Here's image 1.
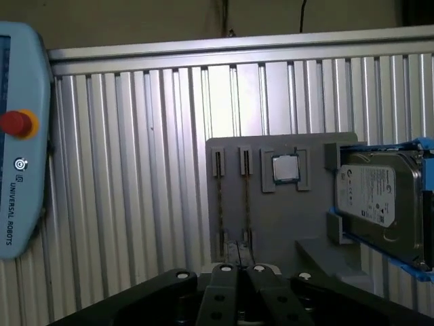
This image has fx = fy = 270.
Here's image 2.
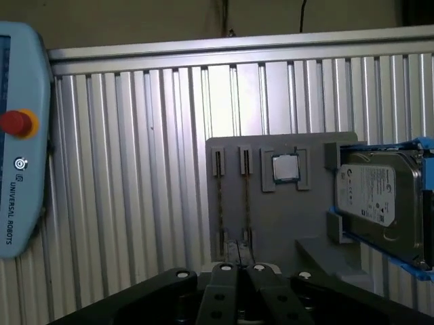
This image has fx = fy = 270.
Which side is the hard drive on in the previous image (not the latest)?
right
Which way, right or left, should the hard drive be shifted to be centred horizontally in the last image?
left
